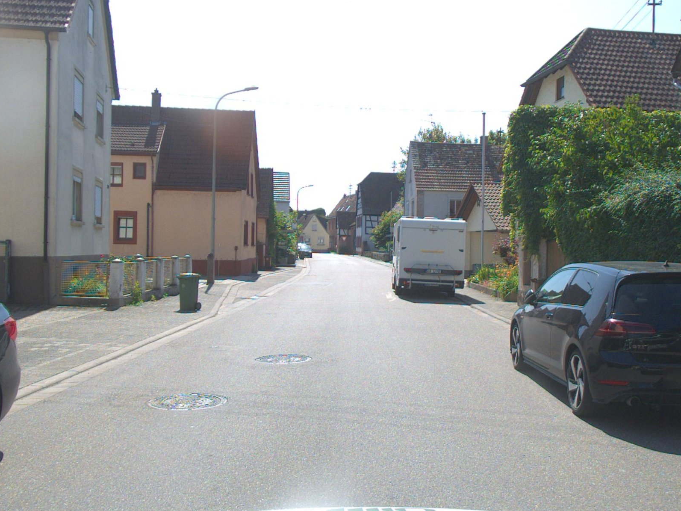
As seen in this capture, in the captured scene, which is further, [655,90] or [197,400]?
[655,90]

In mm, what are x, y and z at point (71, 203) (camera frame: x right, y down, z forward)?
(-7295, -1339, 18728)

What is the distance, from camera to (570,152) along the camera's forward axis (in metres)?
13.2

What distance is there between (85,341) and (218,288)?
15648 mm

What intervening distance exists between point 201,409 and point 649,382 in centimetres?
421

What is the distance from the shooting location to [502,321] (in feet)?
53.8

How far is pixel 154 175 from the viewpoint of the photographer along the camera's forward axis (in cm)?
3657

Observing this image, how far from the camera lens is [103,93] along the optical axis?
23.2 meters

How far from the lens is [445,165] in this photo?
5530cm

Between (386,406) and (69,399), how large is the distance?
11.2 ft

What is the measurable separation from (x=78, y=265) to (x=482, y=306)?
1128 cm

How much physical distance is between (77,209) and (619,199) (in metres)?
15.1

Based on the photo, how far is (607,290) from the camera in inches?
256

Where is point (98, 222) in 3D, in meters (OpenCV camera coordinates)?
(-8.16, -1.06, 23.29)

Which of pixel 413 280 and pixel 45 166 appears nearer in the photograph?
pixel 45 166

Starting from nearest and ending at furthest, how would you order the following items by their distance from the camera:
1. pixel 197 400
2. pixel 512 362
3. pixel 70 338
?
pixel 197 400 < pixel 512 362 < pixel 70 338

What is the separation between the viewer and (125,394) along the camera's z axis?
7.52 metres

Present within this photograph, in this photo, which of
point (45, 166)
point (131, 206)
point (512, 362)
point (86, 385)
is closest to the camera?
point (86, 385)

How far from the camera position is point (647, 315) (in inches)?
241

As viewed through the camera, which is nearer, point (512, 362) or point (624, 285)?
point (624, 285)

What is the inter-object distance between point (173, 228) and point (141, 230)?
5.53 feet

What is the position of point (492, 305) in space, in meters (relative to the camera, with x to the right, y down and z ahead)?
(4.63, 1.44, 21.01)

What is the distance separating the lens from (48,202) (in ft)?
56.3
